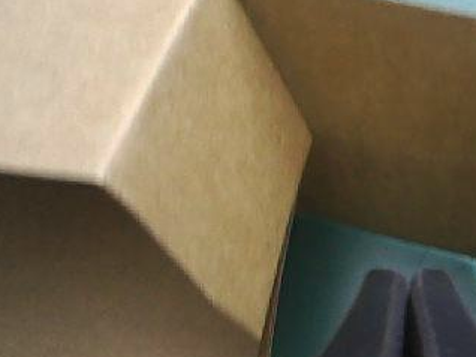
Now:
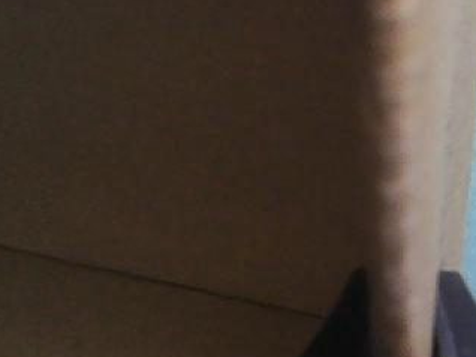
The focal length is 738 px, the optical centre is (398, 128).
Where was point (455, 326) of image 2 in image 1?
on the gripper
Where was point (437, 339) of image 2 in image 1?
on the gripper
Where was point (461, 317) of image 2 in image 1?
on the gripper
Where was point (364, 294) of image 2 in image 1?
on the gripper
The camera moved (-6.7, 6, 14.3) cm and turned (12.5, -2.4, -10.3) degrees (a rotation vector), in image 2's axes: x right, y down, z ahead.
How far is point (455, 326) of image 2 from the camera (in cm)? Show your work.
In image 1: it moves with the camera, so can't triangulate
Depth by eye: about 9.8 cm
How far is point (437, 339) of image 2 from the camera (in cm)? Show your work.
In image 1: it moves with the camera, so can't triangulate
Depth by eye: about 9.5 cm
